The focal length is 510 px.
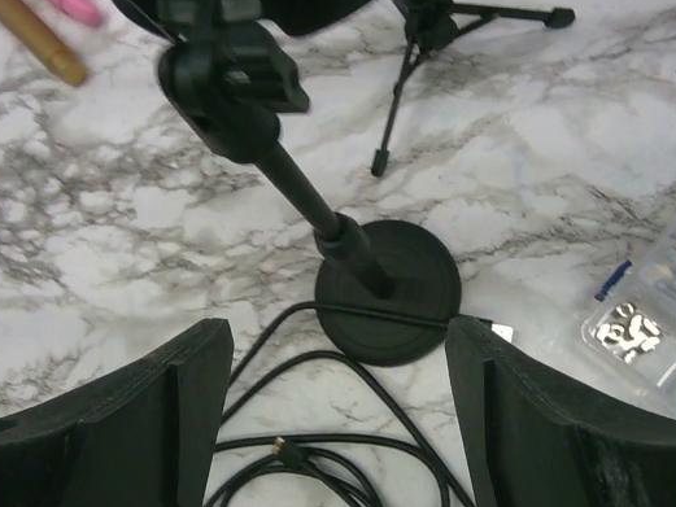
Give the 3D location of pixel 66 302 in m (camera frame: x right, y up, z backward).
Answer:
(-0.241, -0.044, -0.459)

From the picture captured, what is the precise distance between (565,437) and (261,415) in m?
0.347

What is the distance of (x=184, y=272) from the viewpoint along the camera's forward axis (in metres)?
0.435

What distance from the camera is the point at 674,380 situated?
31.3cm

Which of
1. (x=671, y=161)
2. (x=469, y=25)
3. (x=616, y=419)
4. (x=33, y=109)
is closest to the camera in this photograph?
(x=616, y=419)

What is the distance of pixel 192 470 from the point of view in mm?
114

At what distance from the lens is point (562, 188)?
0.369 m

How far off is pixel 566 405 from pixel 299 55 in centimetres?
44.0

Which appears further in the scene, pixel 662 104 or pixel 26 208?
pixel 26 208

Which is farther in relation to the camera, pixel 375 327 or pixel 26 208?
pixel 26 208

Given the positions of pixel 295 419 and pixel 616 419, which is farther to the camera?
pixel 295 419

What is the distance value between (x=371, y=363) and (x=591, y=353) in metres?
0.151

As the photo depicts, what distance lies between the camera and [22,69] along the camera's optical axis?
55.3cm

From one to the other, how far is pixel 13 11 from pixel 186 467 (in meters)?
0.594

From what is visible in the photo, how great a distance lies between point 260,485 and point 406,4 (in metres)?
0.367

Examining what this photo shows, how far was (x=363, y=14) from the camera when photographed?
1.496 ft

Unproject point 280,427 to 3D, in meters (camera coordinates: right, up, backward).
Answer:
(-0.042, -0.130, -0.378)

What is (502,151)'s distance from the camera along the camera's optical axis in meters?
0.389

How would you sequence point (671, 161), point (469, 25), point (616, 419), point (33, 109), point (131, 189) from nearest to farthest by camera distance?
point (616, 419) < point (671, 161) < point (469, 25) < point (131, 189) < point (33, 109)

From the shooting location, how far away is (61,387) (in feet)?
1.438

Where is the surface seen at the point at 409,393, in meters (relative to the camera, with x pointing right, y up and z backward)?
(0.051, -0.100, -0.360)

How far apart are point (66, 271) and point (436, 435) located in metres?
0.353

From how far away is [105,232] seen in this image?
46.8 cm
